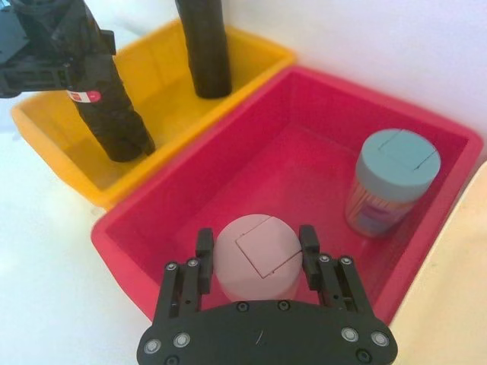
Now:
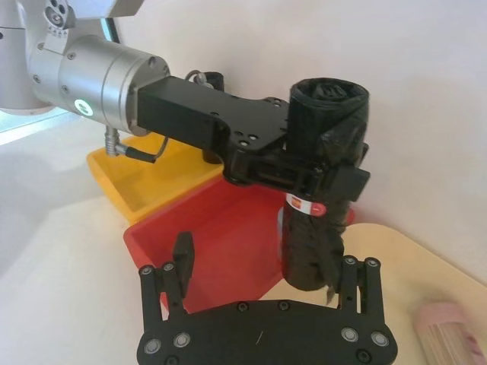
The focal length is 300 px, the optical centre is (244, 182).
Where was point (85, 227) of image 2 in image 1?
[33, 224]
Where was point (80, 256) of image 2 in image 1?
[30, 273]
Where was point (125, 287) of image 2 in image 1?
[111, 314]
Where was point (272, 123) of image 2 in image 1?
moved
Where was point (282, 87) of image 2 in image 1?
out of view
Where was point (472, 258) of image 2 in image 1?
out of view
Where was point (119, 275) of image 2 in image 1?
[98, 296]
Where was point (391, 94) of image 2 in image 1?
out of view
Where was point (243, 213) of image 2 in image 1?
[274, 166]
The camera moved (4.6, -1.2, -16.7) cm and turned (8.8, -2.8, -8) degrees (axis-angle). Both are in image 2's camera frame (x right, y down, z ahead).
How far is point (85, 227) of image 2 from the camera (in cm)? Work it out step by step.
Match in image 1: (33, 224)
Lens distortion: small
With the camera's turn undone = (33, 224) rotated by (-8.8, 2.8, 8) degrees = (42, 241)
Parallax in x = 42 - 85 = -43 px
Pixels from centre = 42 - 244 = -202 px
Depth = (focal length * move right - pixels from centre * move ahead) / parallax = (300 * 4.6 - (-202) * (-16.7)) / (-43) = (1380 - 3373.4) / (-43) = -1993.4 / (-43) = 46.4 cm
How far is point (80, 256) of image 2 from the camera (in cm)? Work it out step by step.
Match in image 1: (30, 273)
Lens distortion: small
With the camera's turn undone = (30, 273) rotated by (-8.8, 2.8, 8) degrees = (27, 291)
Parallax in x = 27 - 80 = -53 px
Pixels from centre = 27 - 244 = -217 px
Depth = (focal length * move right - pixels from centre * move ahead) / parallax = (300 * 4.6 - (-217) * (-16.7)) / (-53) = (1380 - 3623.9) / (-53) = -2243.9 / (-53) = 42.3 cm
